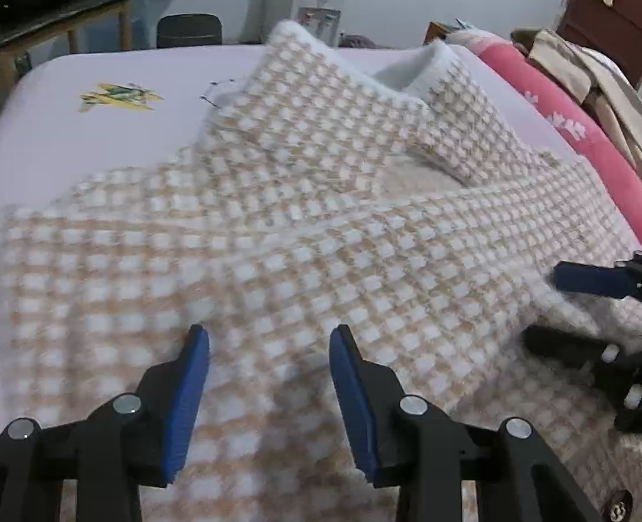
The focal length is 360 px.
Operator: Quick one: depth of point (367, 67)? [centimeters] Just the number.
Robot: 36.3
Operator: Give the pixel coordinates of the bed.
Robot: (38, 130)
Operator: Locate the checked coat and estimate the distance from the camera (centimeters).
Robot: (323, 230), 18.0 centimeters
Operator: How far from the camera would you say point (437, 63) is? [centimeters] Just the number.
Robot: 24.7
